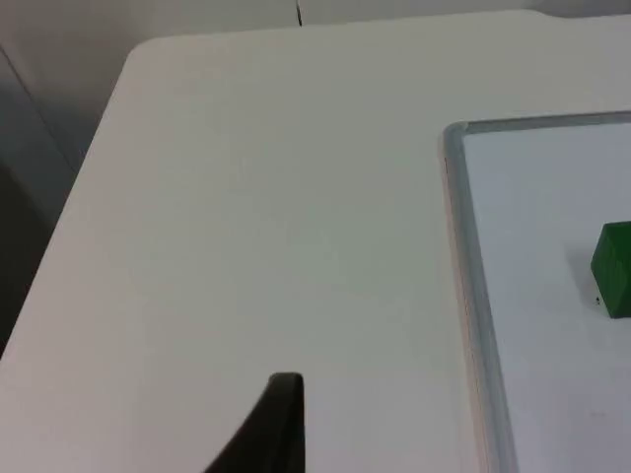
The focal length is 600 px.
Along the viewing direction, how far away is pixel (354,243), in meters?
0.498 m
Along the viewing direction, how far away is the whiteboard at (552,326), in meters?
0.430 m
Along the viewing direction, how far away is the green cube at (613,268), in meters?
0.411 m
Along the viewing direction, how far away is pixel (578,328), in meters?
0.427 m
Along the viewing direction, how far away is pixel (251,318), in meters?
0.459 m
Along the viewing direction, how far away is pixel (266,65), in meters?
0.680 m
